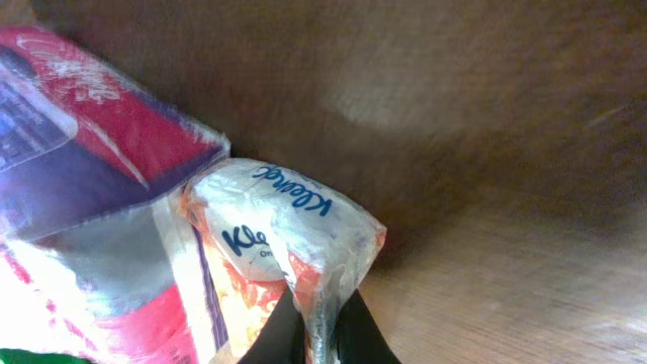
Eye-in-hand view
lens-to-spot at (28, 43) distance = 10.7 centimeters.
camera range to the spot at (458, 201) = 6.6 centimeters.
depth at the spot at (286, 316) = 7.2 centimeters.
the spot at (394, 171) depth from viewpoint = 7.2 centimeters.
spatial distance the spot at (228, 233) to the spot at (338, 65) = 5.0 centimeters.
